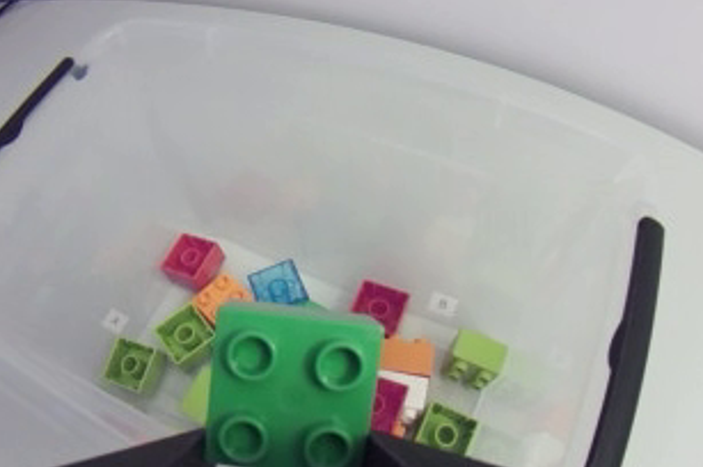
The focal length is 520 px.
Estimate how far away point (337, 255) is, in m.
0.328
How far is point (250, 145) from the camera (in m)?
0.281
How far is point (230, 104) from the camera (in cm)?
26.0
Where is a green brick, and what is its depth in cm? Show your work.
Pixel: (294, 362)
Opposite edges: (211, 378), (372, 401)
Size in the image = sqrt((372 - 211)^2 + (401 - 378)^2) = 163 px
Real size: about 2.9 cm
Distance from the camera = focal length * real size / size in the image = 520 * 2.9 / 163 = 9.3 cm
